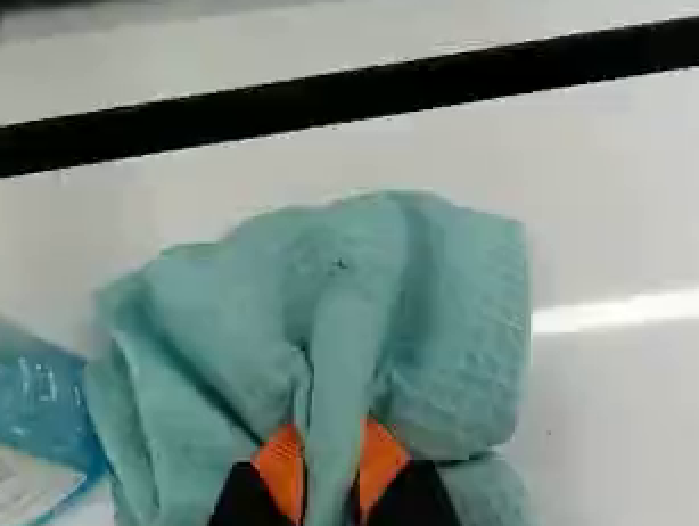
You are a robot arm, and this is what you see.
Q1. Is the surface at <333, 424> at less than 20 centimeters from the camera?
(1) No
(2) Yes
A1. (2)

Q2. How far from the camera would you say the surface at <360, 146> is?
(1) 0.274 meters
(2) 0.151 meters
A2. (1)

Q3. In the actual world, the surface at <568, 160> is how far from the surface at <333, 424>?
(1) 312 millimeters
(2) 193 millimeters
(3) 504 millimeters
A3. (2)

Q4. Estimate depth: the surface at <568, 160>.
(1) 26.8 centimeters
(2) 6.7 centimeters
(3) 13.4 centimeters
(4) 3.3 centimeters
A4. (1)

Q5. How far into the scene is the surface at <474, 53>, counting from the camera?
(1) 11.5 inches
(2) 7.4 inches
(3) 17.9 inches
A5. (1)

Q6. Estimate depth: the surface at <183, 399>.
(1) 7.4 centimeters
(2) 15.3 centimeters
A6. (2)

